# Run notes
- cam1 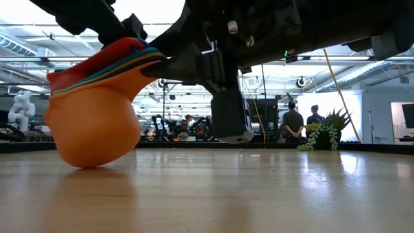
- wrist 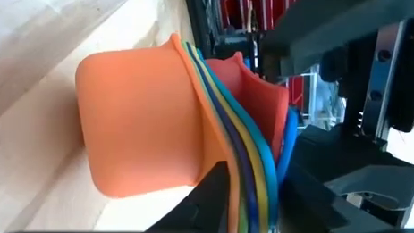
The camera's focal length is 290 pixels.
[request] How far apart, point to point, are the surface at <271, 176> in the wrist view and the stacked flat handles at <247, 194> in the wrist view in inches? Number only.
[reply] 0.4
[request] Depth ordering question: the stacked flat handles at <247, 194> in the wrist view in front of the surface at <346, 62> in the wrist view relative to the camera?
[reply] yes
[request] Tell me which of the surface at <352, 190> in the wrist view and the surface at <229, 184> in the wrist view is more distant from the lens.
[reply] surface at <352, 190> in the wrist view
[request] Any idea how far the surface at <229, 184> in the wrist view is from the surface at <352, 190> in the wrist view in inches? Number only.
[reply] 3.1
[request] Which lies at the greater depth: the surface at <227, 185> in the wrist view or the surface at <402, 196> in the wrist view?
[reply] surface at <402, 196> in the wrist view
